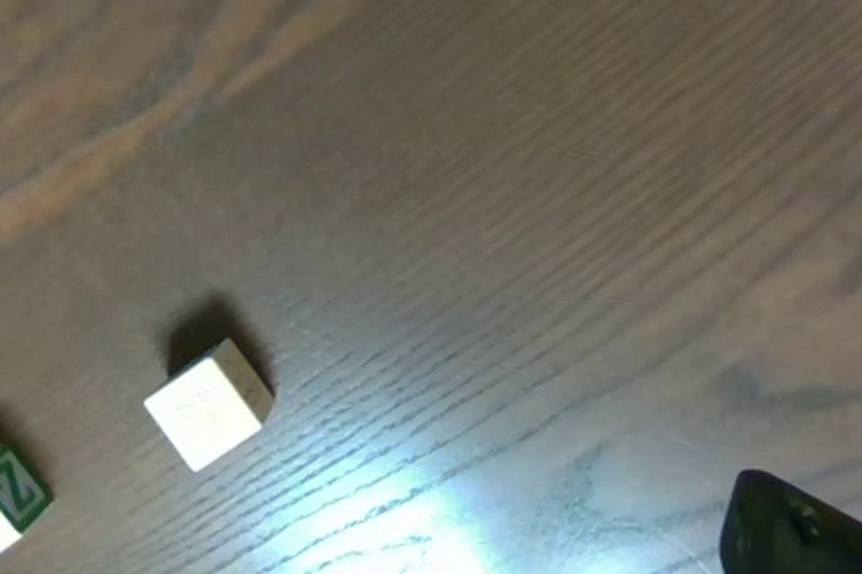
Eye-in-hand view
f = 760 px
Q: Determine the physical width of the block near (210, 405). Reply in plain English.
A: A grasp on the block near (210, 405) requires a jaw opening of about 0.037 m.
